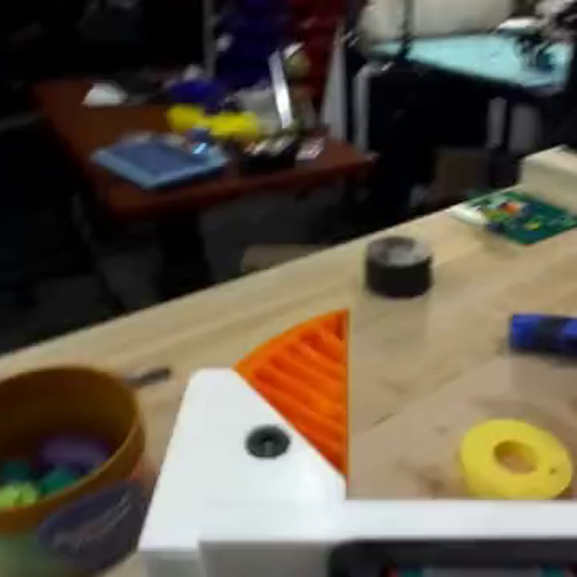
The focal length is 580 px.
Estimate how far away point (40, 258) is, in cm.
176.8
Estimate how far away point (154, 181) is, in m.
1.316
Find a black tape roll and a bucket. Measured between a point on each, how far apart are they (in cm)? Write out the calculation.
Black tape roll: pixel (398, 266), depth ~ 70.6 cm
Bucket: pixel (66, 536), depth ~ 37.1 cm
Gap across the image ~ 30.7 cm
Depth gap = 70.6 - 37.1 = 33.5 cm
Distance = sqrt(gap across the image**2 + depth gap**2) = sqrt(30.7**2 + 33.5**2) = 45.4 cm
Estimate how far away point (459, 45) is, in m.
2.515
